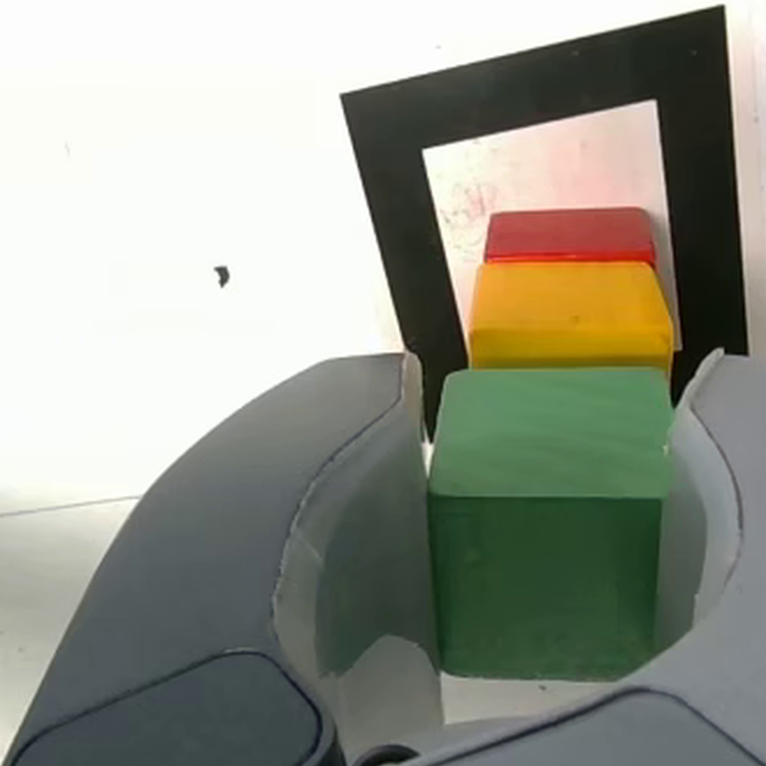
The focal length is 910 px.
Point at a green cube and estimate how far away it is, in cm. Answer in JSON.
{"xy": [548, 486], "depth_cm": 12.2}
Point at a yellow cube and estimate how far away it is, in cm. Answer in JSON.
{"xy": [544, 316], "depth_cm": 18.0}
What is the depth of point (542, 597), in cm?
12.5
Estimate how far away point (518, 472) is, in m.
0.126
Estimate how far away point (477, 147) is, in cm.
23.9
